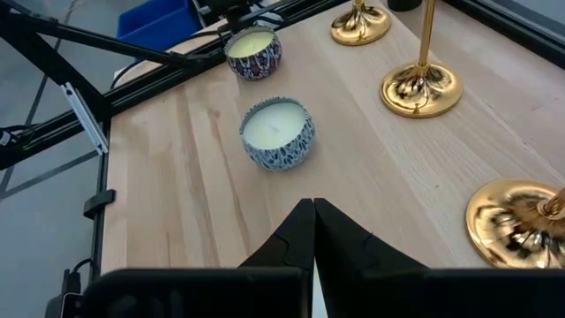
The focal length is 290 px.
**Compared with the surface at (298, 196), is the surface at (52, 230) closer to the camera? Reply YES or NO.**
NO.

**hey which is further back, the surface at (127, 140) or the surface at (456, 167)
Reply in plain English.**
Looks like the surface at (127, 140).

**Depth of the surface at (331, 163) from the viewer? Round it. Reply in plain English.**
Somewhere near 24 centimetres.

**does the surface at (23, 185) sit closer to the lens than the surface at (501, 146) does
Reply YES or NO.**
NO.

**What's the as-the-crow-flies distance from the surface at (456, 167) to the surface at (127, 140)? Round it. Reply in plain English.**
The distance is about 59 centimetres.

